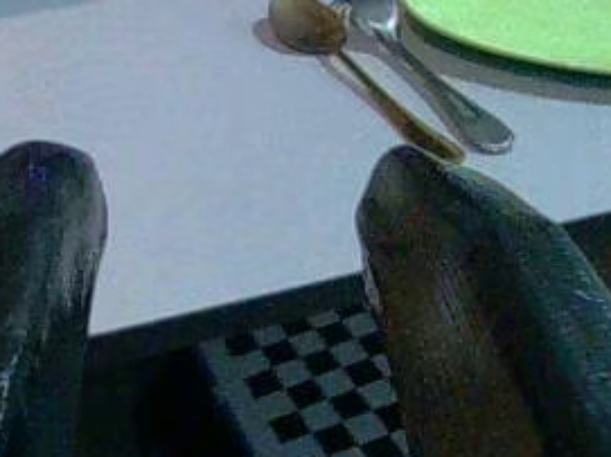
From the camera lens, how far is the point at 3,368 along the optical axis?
0.206ft

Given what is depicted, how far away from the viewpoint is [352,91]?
1.529 ft

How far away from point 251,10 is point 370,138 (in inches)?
6.57

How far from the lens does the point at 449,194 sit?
0.087m

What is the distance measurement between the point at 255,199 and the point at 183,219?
32 mm

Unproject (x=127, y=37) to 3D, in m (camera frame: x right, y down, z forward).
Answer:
(-0.103, -0.112, 0.528)

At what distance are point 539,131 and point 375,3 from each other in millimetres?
144

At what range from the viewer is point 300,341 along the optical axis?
0.975 meters

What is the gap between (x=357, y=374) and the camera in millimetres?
936

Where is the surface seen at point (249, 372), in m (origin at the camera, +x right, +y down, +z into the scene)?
(-0.057, 0.141, 0.942)

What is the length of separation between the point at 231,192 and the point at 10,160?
1.012 feet

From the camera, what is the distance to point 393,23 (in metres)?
0.513

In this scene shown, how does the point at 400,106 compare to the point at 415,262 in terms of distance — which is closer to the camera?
the point at 415,262

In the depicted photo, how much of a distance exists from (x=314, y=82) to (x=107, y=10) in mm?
170

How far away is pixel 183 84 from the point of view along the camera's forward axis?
478 millimetres

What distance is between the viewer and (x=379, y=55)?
1.626 ft

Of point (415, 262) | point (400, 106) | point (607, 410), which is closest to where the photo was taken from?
point (607, 410)

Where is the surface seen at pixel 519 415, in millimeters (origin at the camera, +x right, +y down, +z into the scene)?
(14, 13, 69)

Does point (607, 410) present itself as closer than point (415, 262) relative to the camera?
Yes

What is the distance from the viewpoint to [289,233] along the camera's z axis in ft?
1.227

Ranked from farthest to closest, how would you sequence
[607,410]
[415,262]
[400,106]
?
1. [400,106]
2. [415,262]
3. [607,410]

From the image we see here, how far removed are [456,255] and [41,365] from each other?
35 mm
